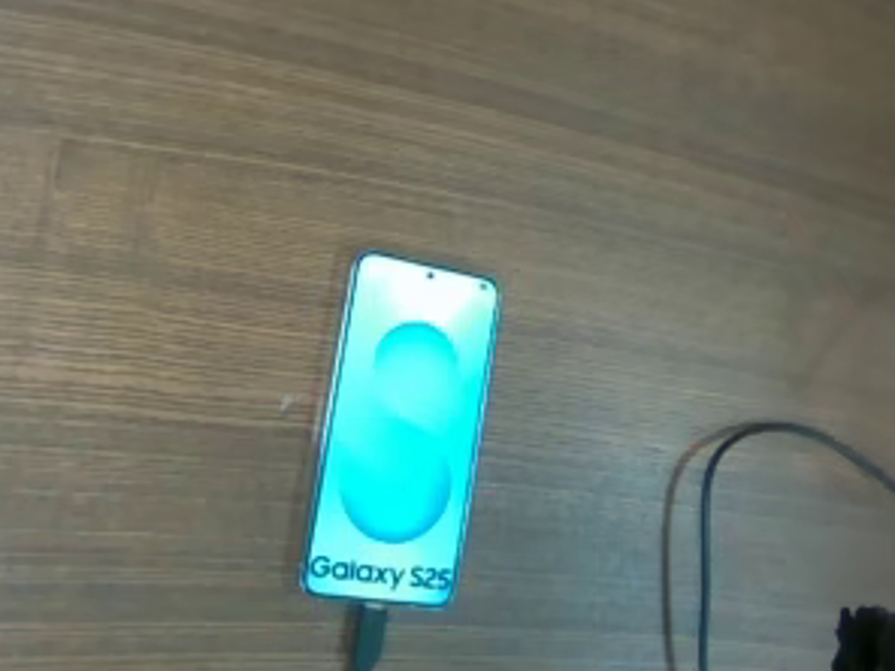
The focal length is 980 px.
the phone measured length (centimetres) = 14.4
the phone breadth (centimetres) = 6.9
